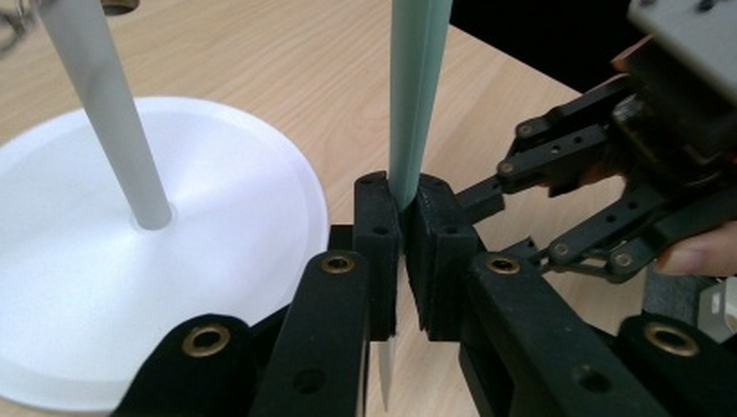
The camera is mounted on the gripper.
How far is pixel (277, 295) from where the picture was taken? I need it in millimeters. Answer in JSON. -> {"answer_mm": 223}
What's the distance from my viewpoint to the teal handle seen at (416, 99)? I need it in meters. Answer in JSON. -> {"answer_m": 0.077}
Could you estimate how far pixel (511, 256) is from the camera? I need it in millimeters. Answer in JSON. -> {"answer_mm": 78}
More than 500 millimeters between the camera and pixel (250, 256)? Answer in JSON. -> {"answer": false}
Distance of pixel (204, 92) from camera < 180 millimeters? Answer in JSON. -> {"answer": false}
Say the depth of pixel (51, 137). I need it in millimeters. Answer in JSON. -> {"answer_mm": 251}
